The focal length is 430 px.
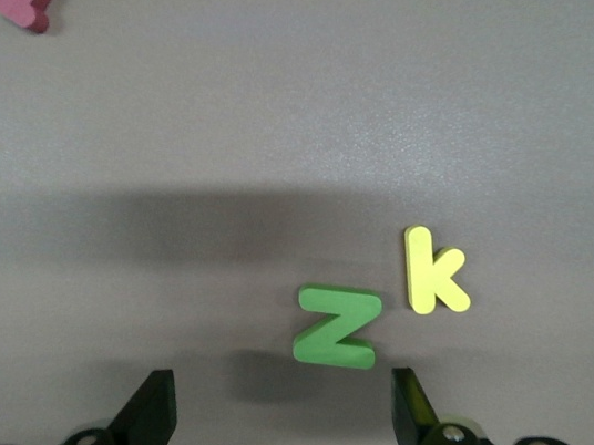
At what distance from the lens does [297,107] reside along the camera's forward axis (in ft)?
0.532

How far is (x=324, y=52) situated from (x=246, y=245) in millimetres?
79

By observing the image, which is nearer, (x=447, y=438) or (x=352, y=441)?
(x=447, y=438)

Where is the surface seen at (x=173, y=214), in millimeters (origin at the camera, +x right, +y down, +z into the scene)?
(-48, -3, 167)

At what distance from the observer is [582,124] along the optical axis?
157mm

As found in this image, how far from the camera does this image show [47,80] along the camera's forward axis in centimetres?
16.6

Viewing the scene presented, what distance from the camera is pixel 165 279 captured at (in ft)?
0.555

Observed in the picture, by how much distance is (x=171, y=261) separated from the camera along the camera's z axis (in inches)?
6.64

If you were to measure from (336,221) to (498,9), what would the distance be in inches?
3.91

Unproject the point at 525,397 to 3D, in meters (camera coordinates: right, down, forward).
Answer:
(0.091, 0.070, 0.166)

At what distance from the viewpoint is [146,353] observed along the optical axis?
17.1cm

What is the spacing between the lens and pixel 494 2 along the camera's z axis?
0.511 feet

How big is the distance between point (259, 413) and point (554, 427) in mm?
118

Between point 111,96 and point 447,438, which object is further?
point 111,96

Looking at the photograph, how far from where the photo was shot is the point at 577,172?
0.159 meters

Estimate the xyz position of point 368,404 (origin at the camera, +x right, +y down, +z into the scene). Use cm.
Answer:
(2.9, 7.3, 16.9)

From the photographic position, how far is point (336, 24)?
159 millimetres

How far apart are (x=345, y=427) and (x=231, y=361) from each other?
5.3 centimetres

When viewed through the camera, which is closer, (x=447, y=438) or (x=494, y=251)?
(x=447, y=438)

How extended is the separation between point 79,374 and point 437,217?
0.155 meters

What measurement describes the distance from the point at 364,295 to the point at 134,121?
109 millimetres
